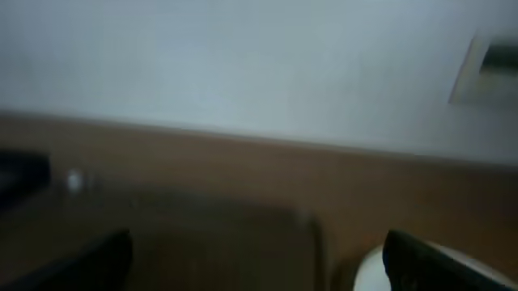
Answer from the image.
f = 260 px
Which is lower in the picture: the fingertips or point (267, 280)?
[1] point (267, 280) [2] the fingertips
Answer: [1] point (267, 280)
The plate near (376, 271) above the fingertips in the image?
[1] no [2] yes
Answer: [1] no
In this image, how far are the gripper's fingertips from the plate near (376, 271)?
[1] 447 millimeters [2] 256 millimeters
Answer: [2] 256 millimeters
